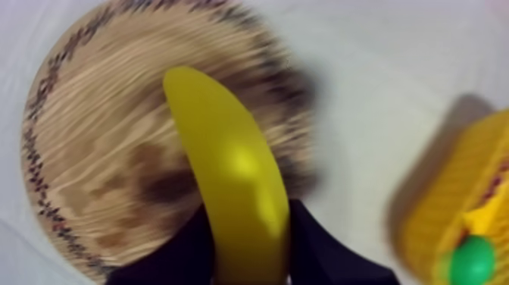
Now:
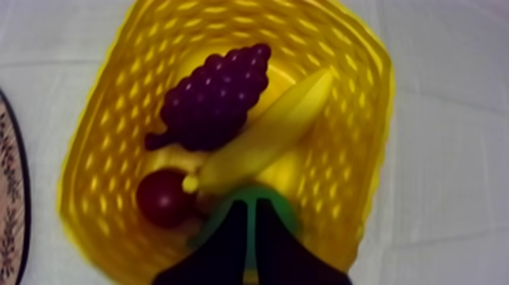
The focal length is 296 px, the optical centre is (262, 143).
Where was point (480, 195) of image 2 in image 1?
out of view
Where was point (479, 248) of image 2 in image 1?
out of view
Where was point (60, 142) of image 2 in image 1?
[355, 151]
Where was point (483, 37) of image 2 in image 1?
out of view
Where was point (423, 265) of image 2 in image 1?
out of view
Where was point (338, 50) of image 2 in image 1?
out of view
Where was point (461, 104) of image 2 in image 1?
out of view
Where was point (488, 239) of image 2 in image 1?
out of view
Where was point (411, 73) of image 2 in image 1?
out of view
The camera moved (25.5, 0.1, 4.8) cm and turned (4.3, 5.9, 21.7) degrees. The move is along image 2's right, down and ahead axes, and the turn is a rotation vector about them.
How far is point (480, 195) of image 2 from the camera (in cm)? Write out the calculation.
Match in image 1: out of view, so can't triangulate
Depth by eye ≈ 29.6 cm
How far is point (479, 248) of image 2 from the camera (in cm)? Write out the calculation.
Match in image 1: out of view, so can't triangulate
Depth by eye ≈ 28.6 cm
